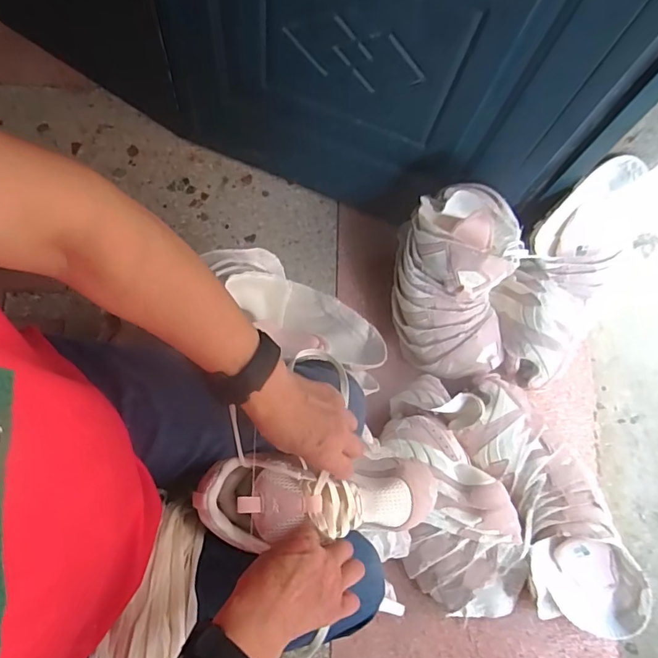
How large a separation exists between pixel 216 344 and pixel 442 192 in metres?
0.643

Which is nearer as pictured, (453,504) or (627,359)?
(453,504)

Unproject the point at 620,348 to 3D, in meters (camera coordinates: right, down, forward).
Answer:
(0.605, 0.051, 1.124)

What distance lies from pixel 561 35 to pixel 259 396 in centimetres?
56.7

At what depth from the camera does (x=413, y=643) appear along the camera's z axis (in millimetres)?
838

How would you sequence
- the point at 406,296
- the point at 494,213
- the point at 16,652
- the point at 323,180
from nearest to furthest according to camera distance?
the point at 16,652 → the point at 494,213 → the point at 406,296 → the point at 323,180

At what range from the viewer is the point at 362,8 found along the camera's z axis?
2.300 feet

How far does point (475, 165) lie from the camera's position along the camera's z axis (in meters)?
0.853

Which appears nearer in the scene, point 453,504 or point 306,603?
point 306,603

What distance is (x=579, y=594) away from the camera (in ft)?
2.845

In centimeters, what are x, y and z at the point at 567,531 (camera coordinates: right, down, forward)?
(37.6, 32.8, 80.6)

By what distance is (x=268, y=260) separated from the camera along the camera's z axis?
2.565 feet

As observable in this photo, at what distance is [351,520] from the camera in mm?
473

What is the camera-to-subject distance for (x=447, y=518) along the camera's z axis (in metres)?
0.772

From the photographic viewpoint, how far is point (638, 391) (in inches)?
43.85

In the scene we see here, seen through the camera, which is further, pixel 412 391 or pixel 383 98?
pixel 412 391

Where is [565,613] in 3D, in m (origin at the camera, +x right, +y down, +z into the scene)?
(0.405, 0.497, 0.856)

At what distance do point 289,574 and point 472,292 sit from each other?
63.2cm

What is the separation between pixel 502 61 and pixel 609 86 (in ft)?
0.441

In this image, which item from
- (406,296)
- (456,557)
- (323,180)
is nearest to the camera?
(456,557)

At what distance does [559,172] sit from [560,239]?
13.9 cm

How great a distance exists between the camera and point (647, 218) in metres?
1.271

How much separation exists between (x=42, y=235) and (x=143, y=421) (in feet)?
0.784
